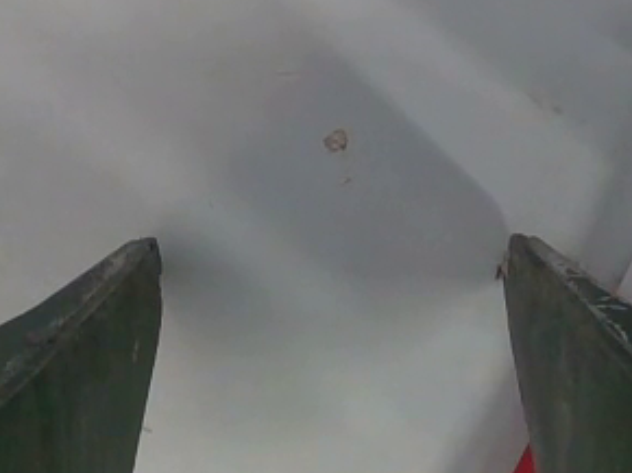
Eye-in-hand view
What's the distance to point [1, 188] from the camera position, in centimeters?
15.3 centimeters.

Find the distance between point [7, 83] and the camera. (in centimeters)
14.8 centimeters.

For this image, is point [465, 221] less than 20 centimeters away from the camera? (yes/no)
Yes.

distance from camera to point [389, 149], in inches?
5.8 inches.

